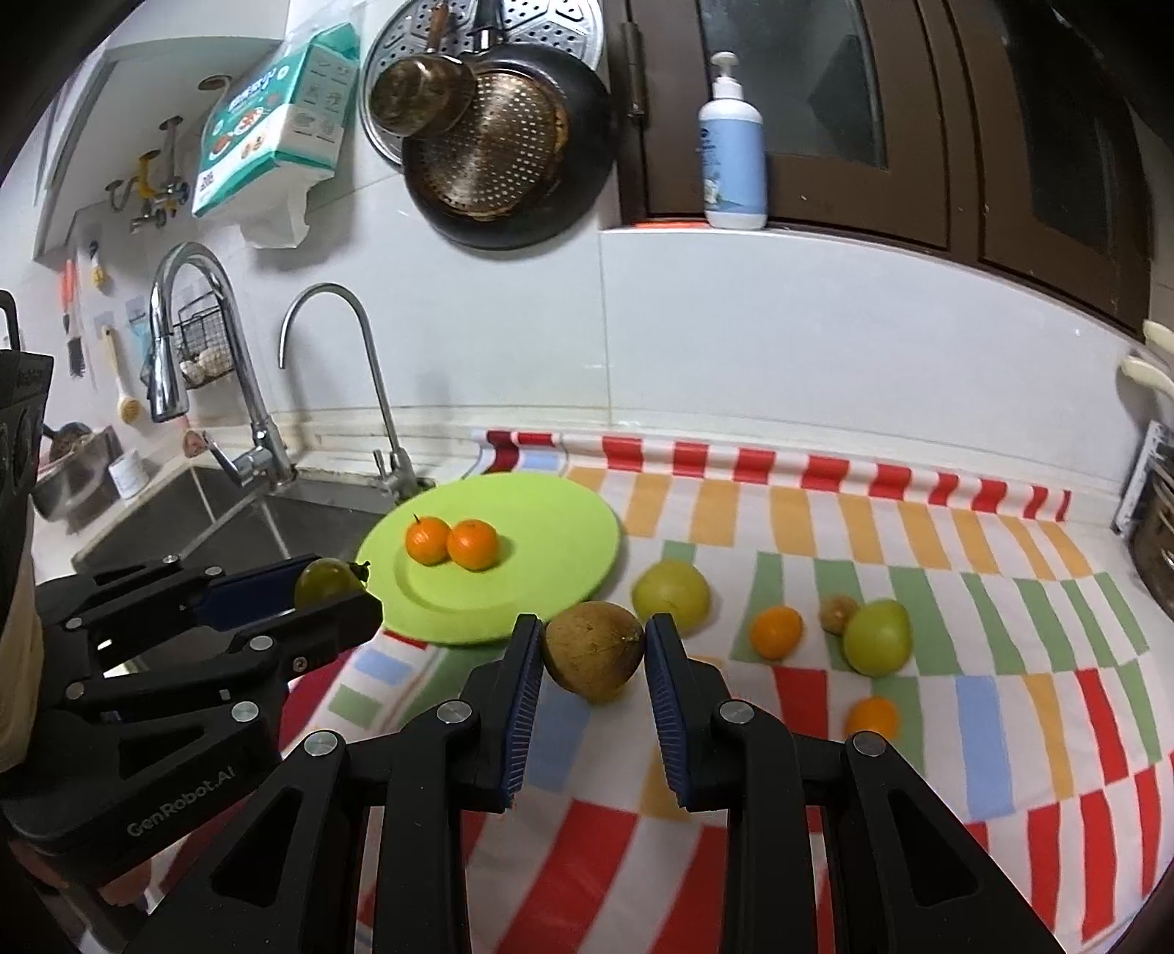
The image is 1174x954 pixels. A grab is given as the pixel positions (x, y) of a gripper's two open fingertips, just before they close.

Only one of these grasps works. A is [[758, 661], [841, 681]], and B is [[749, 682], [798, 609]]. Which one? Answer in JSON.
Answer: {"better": "B", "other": "slips"}

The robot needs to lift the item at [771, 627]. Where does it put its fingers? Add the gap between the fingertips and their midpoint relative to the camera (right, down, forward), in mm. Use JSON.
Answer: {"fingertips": [[733, 630], [812, 653]], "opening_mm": 56, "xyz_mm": [115, 88, 265]}

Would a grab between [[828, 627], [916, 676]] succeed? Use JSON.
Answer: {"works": true}

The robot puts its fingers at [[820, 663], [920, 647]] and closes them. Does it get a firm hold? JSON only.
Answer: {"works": true}

